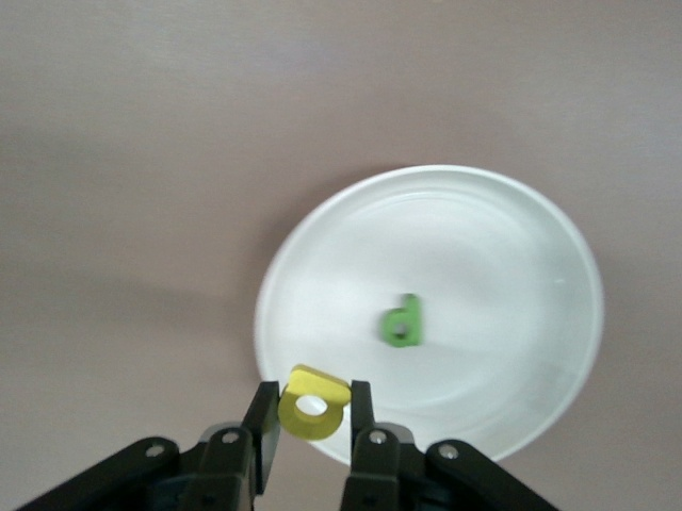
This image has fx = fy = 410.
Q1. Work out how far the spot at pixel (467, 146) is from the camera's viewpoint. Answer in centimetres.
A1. 23.4

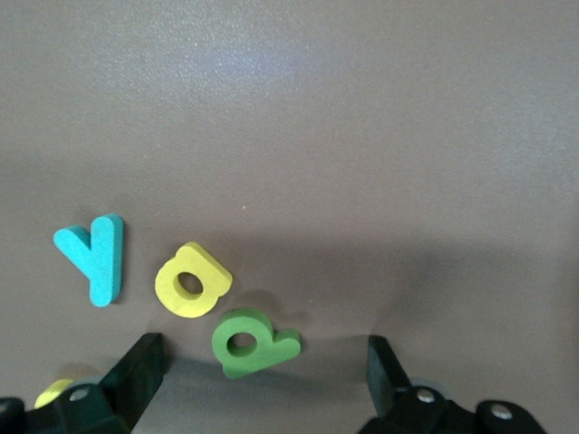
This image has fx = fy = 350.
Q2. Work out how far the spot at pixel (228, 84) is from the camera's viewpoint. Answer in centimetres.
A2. 12.8

